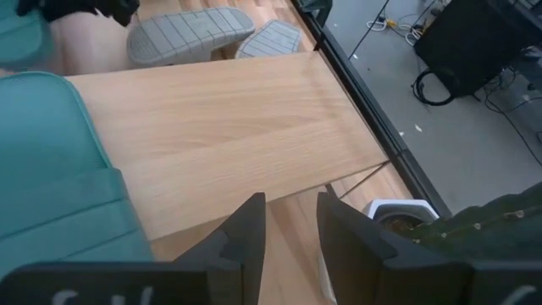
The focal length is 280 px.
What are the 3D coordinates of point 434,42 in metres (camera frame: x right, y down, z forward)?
(1.374, -0.924, 2.251)

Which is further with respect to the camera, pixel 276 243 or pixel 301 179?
pixel 276 243

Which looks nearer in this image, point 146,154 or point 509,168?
point 146,154

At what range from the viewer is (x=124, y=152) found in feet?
0.84

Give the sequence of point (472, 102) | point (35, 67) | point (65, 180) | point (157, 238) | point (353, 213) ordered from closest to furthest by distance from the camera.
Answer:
point (353, 213) < point (65, 180) < point (157, 238) < point (35, 67) < point (472, 102)

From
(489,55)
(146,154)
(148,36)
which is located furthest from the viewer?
(489,55)

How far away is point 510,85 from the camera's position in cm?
251.9

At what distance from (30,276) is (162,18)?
0.54 m

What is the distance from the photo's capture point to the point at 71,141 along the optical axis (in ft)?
0.71

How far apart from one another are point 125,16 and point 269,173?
0.33 metres

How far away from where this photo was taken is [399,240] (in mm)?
68

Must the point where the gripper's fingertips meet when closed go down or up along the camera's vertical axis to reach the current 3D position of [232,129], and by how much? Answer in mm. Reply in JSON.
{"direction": "up", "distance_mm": 46}

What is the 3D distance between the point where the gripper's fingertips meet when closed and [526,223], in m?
0.18

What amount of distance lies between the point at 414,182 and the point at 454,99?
2176 mm

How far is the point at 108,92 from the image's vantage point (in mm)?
281

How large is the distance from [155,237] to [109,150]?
0.09 metres

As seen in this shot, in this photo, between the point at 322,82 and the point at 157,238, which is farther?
the point at 322,82

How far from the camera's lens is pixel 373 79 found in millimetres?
2075

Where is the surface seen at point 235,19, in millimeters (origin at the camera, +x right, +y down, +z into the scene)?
(-65, -265, 536)

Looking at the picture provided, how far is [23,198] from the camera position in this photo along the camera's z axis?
6.36 inches

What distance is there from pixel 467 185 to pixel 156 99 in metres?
2.14

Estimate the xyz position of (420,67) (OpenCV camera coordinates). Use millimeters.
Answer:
(1291, -742, 2322)

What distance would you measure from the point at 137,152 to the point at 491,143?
2617 millimetres

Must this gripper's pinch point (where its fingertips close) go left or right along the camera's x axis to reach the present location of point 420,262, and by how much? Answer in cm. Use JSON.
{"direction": "right", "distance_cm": 2.1}

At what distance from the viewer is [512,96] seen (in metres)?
2.46

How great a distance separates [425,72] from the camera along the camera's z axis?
2.23m

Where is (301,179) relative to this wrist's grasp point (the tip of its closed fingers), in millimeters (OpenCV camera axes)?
(25, 8, 187)
